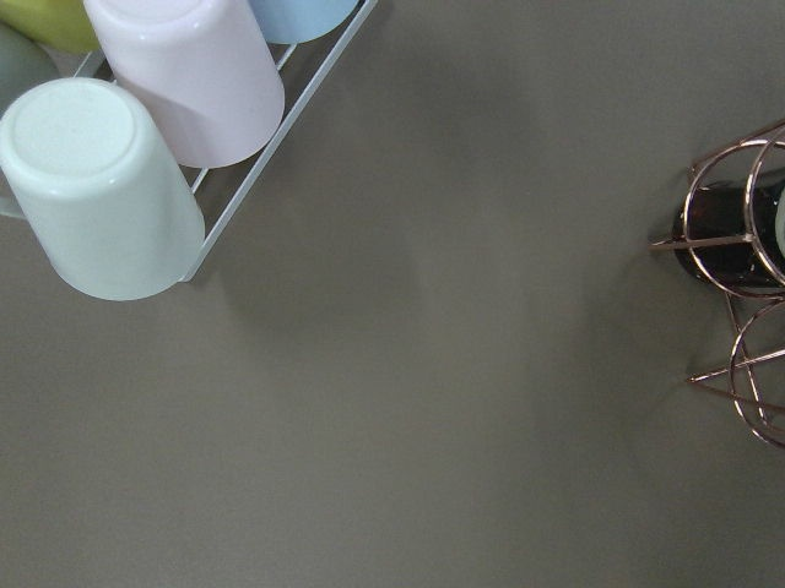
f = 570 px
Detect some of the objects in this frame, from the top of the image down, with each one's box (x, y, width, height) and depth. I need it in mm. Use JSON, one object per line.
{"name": "pink cup", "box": [85, 0, 200, 168], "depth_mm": 238}
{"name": "white wire rack", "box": [75, 0, 303, 282], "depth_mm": 358}
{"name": "white cup", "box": [0, 78, 205, 222], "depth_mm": 215}

